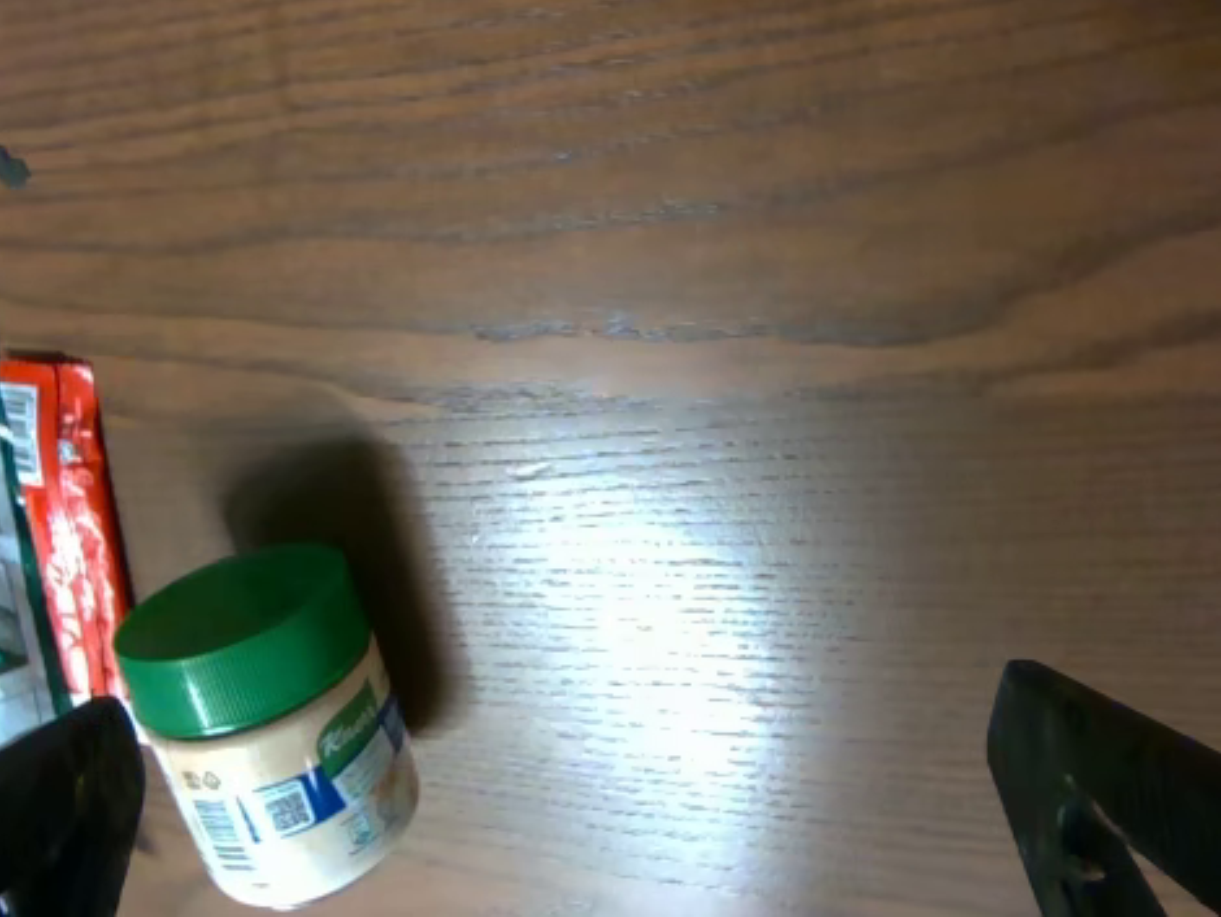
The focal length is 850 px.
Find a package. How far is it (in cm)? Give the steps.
Position in the image: (50, 406)
Endpoints: (35, 534), (114, 518)
Apparent size = √((114 − 35)² + (534 − 518)²) = 81 px
Real size ≈ 2.6 cm
Depth = focal length × real size / apparent size = 850 × 2.6 / 81 = 27.3 cm
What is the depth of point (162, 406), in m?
0.260
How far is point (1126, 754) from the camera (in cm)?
7.3
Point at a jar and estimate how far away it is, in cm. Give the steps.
Position in the image: (266, 705)
Endpoints: (164, 770), (387, 685)
Apparent size = √((387 − 164)² + (770 − 685)²) = 239 px
Real size ≈ 6.1 cm
Depth = focal length × real size / apparent size = 850 × 6.1 / 239 = 21.7 cm
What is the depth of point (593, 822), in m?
0.277
